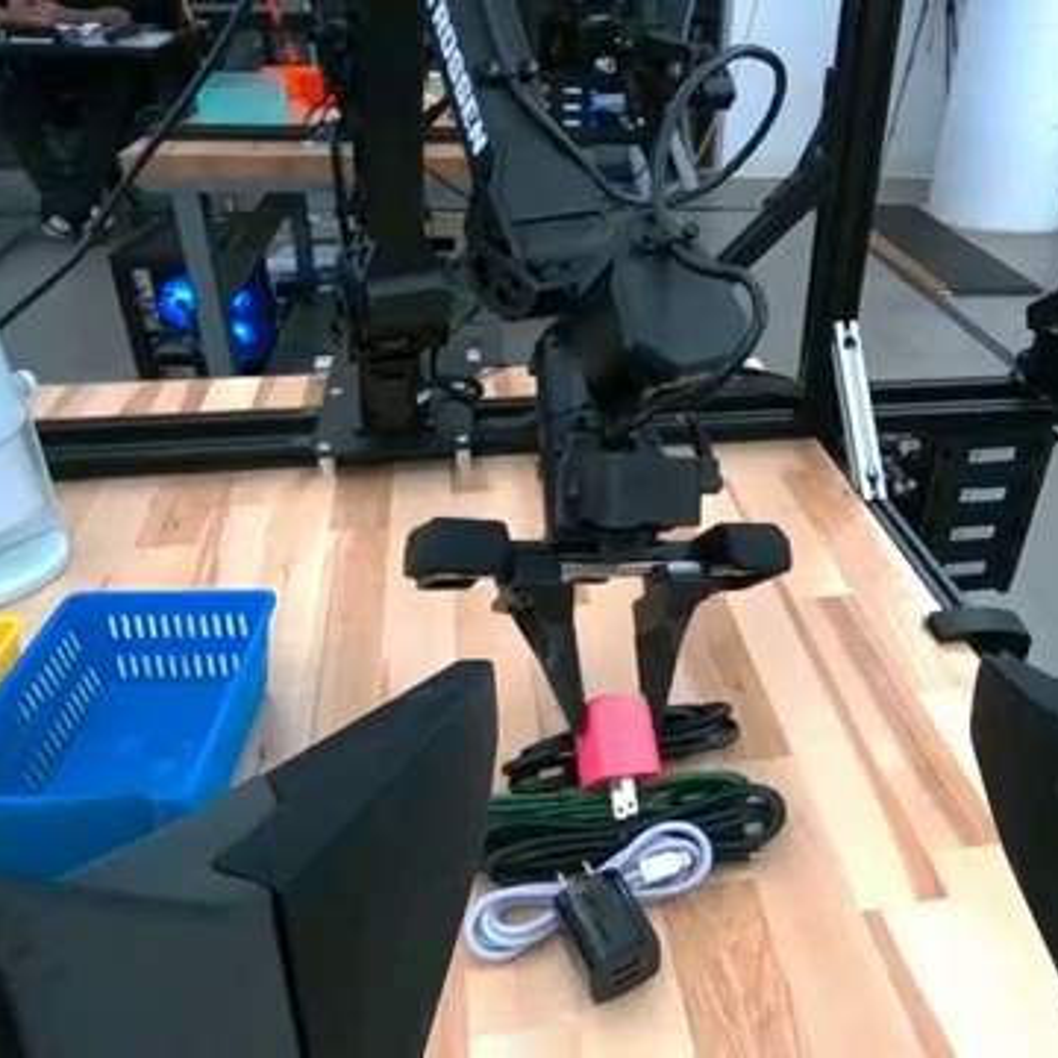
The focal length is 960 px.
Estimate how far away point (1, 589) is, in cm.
59.8
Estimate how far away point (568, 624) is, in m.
0.456
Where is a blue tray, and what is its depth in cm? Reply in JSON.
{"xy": [119, 715], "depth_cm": 51.5}
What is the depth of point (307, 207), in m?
3.182
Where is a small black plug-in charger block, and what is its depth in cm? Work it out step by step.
Location: (598, 906)
Edges: (585, 877), (632, 985)
Apparent size = sqrt((632 - 585)^2 + (985 - 877)^2) = 118 px
Physical size ≈ 4.6 cm
Depth = focal length * physical size / apparent size = 960 * 4.6 / 118 = 37.4 cm
